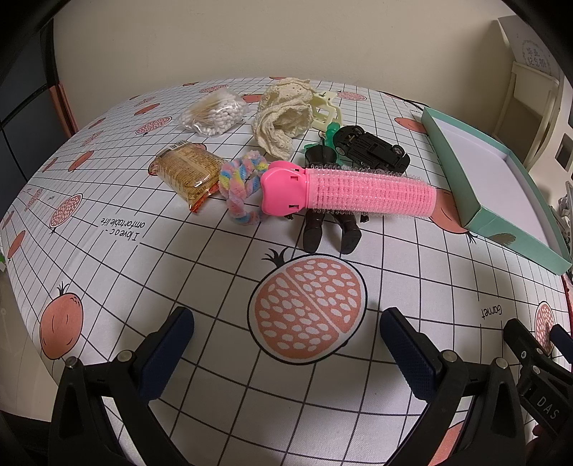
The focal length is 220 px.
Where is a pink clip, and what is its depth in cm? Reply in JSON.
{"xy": [283, 183], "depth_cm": 11.1}
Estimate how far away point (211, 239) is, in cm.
14.6
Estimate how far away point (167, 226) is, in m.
0.154
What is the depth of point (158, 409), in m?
0.079
